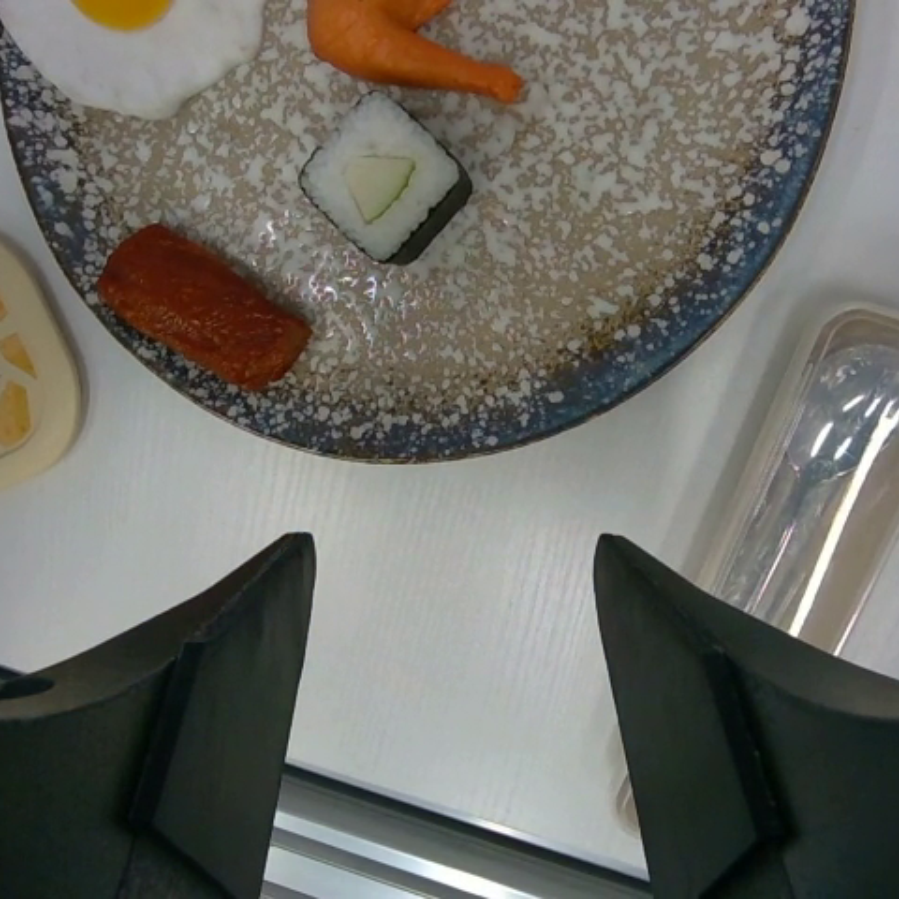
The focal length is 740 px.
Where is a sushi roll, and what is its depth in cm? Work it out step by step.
Pixel: (384, 182)
Edges: (333, 136), (439, 229)
Size in pixels = sqrt((439 - 333)**2 + (229 - 136)**2) = 141 px
True size ~ 4.3 cm
Depth = focal length * true size / size in pixels = 740 * 4.3 / 141 = 22.6 cm
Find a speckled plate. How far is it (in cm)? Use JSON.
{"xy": [643, 182], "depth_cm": 23.5}
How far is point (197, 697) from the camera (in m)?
0.085
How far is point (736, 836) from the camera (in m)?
0.076
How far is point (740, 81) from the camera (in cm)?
22.3
